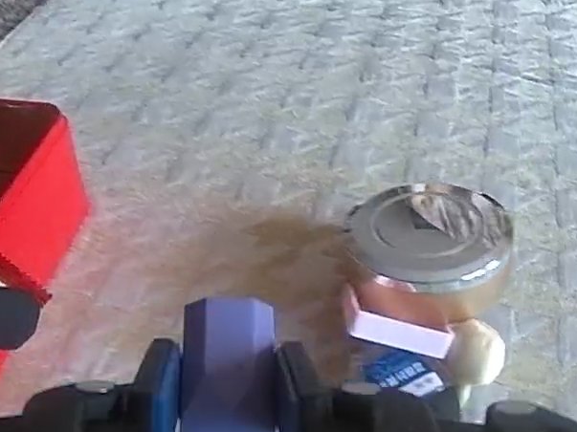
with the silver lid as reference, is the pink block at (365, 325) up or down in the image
down
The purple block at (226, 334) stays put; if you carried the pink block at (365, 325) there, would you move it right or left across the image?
left
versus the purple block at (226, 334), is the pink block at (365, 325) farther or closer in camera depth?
farther
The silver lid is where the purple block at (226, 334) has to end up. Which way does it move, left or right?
right
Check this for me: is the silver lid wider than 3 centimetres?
yes
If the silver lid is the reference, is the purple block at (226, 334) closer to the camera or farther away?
closer
